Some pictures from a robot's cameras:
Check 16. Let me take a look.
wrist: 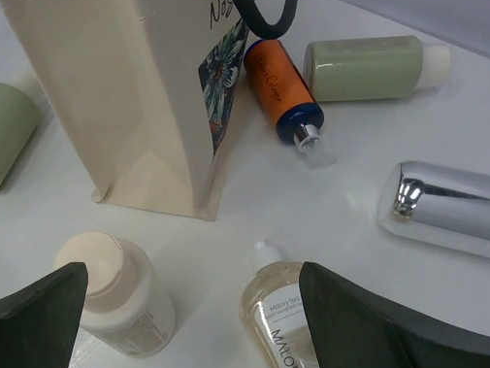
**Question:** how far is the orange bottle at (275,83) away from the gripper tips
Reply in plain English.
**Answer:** The gap between the jaw tips and the orange bottle at (275,83) is about 36.2 cm.

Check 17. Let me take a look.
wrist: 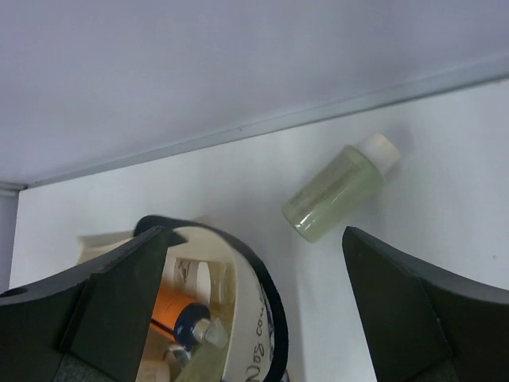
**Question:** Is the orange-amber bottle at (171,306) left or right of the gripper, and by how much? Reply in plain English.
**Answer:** In the left-right direction, the orange-amber bottle at (171,306) is displaced from the claw by 10.9 cm left.

